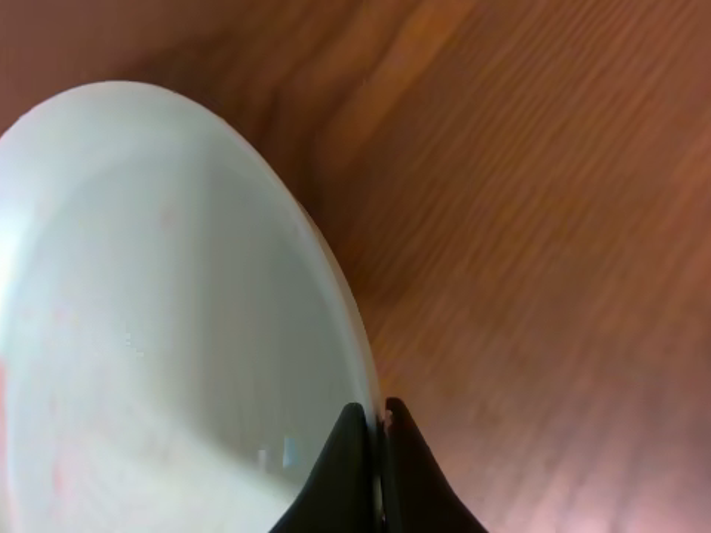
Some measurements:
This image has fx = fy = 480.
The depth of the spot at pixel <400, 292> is 17.6 centimeters.
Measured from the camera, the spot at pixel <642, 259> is 16.6 centimeters away.
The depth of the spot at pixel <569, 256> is 16.9 centimeters.
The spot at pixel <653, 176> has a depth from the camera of 16.7 centimeters.
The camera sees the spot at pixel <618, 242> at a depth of 16.7 centimeters.
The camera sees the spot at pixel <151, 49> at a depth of 19.7 centimeters.
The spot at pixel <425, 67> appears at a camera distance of 18.1 centimeters.
